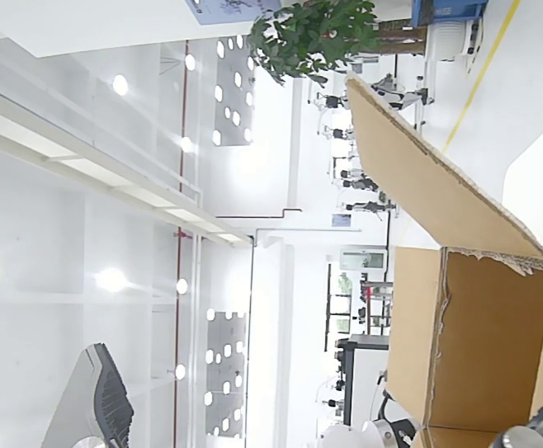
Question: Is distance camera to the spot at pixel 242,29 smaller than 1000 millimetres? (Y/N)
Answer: N.

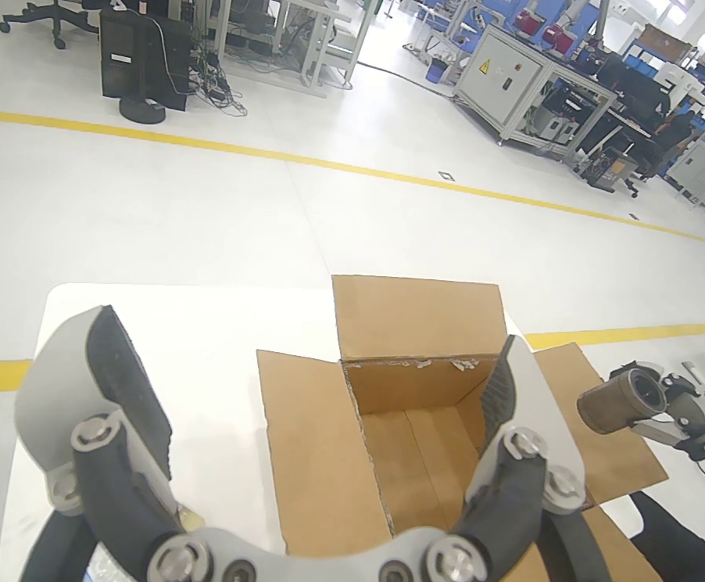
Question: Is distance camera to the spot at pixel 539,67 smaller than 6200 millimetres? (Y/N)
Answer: Y.

